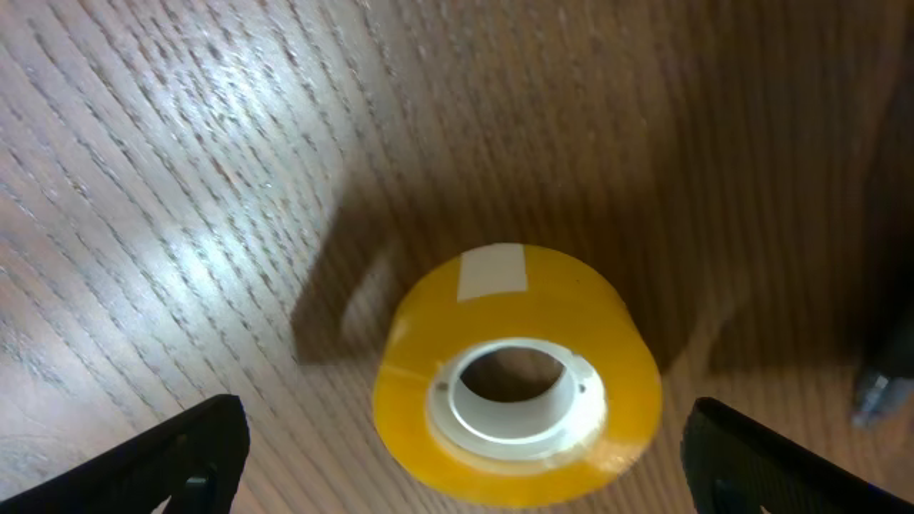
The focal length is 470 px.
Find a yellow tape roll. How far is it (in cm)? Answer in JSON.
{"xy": [524, 454], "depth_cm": 9.7}
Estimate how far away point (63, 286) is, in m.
0.100
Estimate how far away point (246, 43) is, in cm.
7.7
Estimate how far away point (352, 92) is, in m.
0.081
